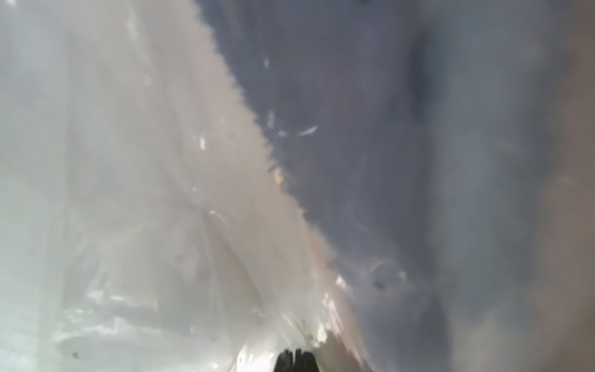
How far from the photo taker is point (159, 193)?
90 mm

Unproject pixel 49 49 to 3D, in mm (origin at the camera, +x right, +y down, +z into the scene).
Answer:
(-60, -31, 75)

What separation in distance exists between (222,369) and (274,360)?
19 millimetres

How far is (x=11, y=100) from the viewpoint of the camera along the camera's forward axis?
0.240 ft

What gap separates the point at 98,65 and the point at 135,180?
29mm

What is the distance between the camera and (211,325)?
0.339 feet

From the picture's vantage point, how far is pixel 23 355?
8.1 cm

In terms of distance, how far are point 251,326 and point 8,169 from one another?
7.9 centimetres

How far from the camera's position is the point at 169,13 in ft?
0.266

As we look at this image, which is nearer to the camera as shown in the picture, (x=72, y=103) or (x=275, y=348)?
(x=72, y=103)

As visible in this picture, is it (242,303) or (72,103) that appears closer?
(72,103)

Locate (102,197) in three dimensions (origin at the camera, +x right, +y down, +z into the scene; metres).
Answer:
(-0.054, 0.003, 0.084)

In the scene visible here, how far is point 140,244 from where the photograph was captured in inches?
3.63

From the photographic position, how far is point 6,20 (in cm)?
7.1

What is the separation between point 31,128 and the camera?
7.5 centimetres

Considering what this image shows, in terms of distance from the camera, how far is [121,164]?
84 mm

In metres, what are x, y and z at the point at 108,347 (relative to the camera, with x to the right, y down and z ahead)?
(-0.059, 0.048, 0.094)

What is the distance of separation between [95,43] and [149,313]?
0.248 feet

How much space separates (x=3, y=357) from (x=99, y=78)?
0.241 ft

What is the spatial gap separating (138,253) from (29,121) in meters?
0.042
